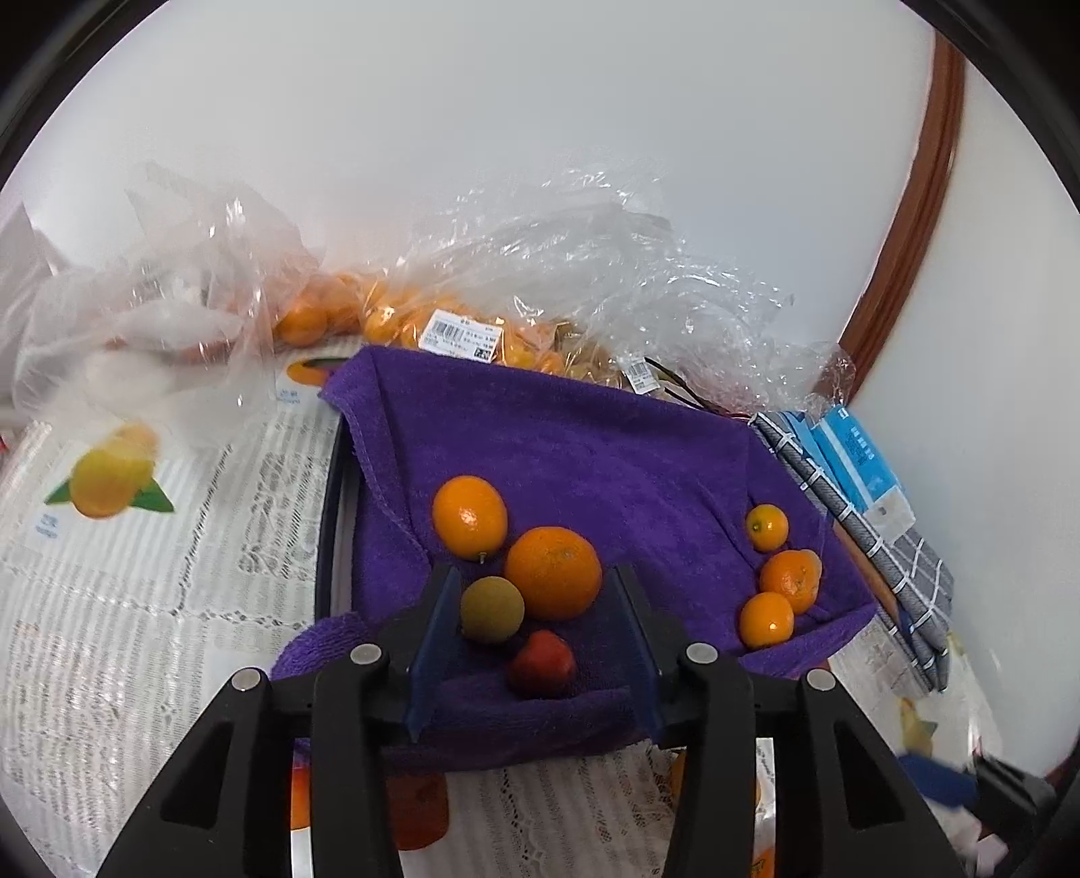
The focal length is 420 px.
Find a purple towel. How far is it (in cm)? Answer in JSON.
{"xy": [658, 483], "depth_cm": 27.9}
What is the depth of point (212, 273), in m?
0.135
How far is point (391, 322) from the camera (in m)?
0.292
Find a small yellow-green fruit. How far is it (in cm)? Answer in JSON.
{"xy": [493, 608], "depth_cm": 13.9}
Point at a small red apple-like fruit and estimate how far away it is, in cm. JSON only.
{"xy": [541, 672], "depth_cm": 12.6}
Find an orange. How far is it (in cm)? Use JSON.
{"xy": [553, 565], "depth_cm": 15.6}
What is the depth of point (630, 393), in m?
0.296
